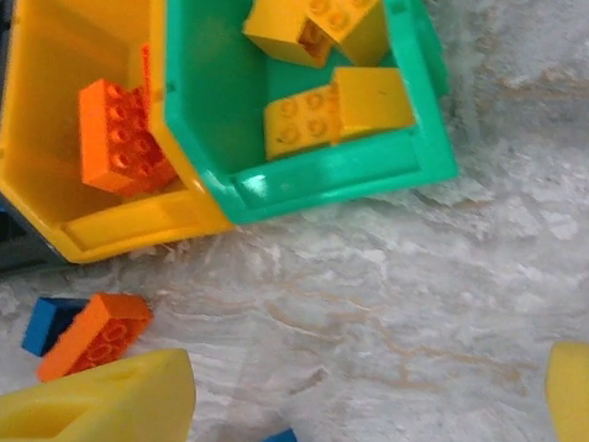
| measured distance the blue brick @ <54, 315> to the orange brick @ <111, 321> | 1.7 in |
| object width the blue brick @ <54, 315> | 0.9 in |
